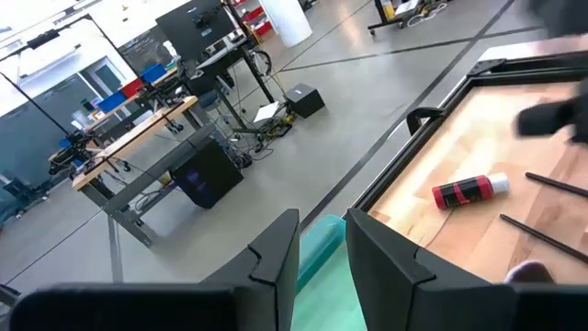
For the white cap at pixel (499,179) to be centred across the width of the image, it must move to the left.
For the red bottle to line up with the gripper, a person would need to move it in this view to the left.
